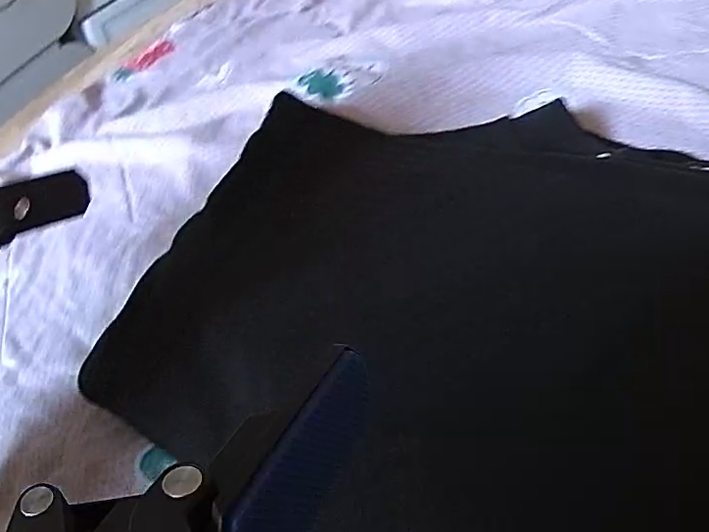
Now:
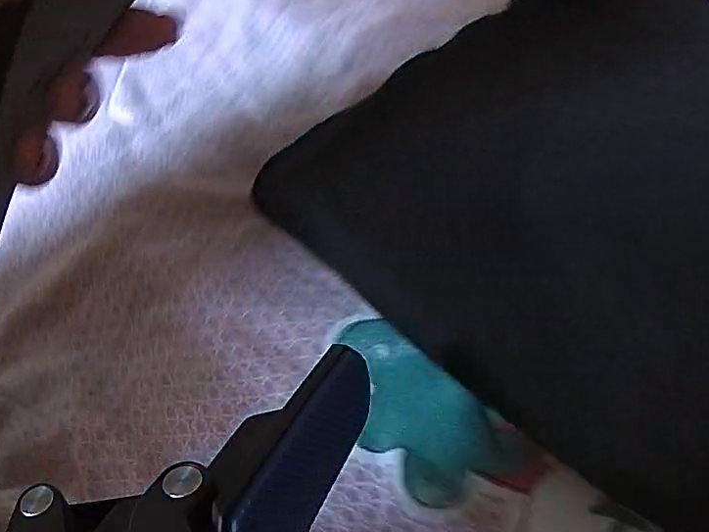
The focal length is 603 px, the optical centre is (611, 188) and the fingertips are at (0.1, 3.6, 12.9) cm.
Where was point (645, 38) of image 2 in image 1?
[311, 186]
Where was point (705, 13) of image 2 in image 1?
[357, 138]
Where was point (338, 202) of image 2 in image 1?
[151, 377]
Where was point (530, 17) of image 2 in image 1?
[224, 206]
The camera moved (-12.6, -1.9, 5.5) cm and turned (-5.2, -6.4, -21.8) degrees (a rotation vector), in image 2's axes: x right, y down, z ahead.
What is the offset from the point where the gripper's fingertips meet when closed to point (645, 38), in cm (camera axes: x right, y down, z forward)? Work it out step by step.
In image 1: (311, 186)
Lens distortion: too large to triangulate
Estimated depth ≈ 25.3 cm
Right of the camera = (x - centre x) × depth / focal length = (645 - 611) × 25.3 / 603 = 1.4 cm
Down from the camera = (y - centre y) × depth / focal length = (38 - 188) × 25.3 / 603 = -6.3 cm
Offset = (right, down, depth) - fingertips = (1.4, -6.3, 25.3) - (0.1, 3.6, 12.9) = (1.3, -9.9, 12.4) cm
Is that point where the fingertips would close? no
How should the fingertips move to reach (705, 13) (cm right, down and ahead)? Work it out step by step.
In image 1: (357, 138)
Lens distortion: too large to triangulate
Estimated depth ≈ 26.9 cm
Right of the camera ≈ 4.4 cm
Down from the camera ≈ -8.1 cm
Offset = (right, down, depth) - fingertips = (4.4, -8.1, 26.9) - (0.1, 3.6, 12.9) = (4.3, -11.7, 14.0) cm
Is that point where the fingertips would close? no
